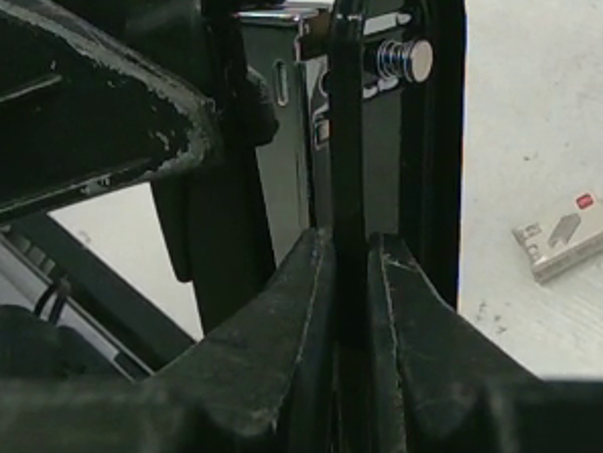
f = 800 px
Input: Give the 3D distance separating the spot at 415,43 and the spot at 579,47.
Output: About 40.5 cm
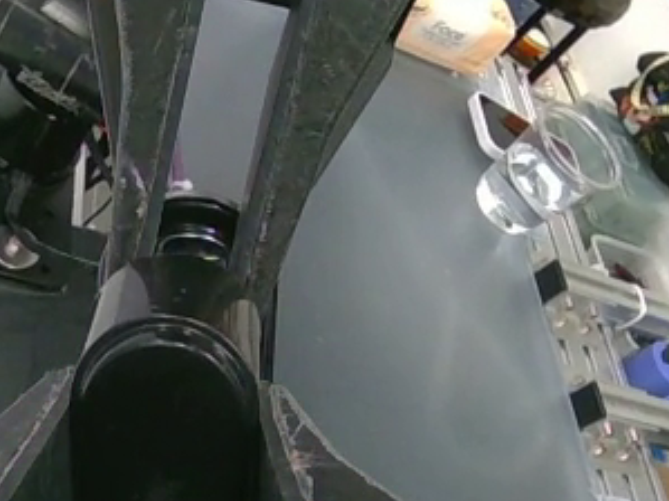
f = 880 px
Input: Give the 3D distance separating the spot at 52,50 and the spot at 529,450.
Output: About 45.1 cm
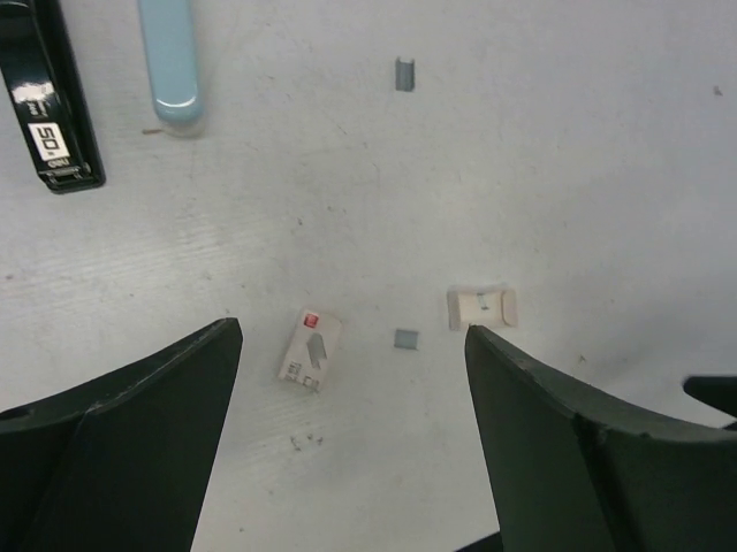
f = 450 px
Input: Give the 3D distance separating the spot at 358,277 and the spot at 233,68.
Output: About 17.0 cm
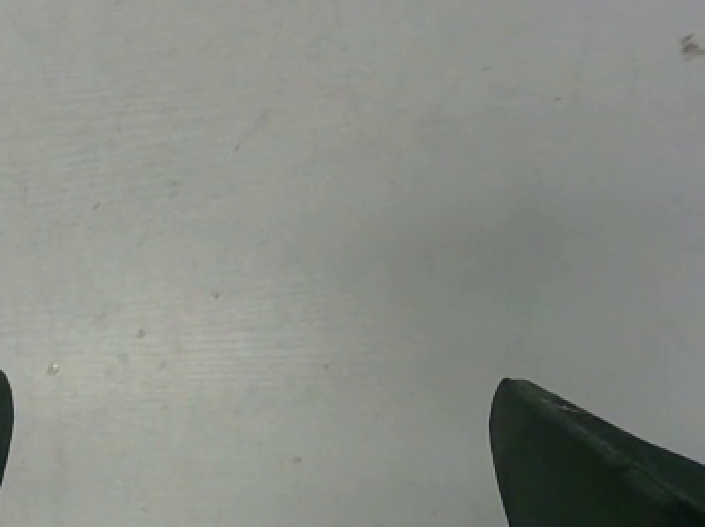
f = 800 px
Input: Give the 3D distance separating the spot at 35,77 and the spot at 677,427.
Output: About 32.9 cm
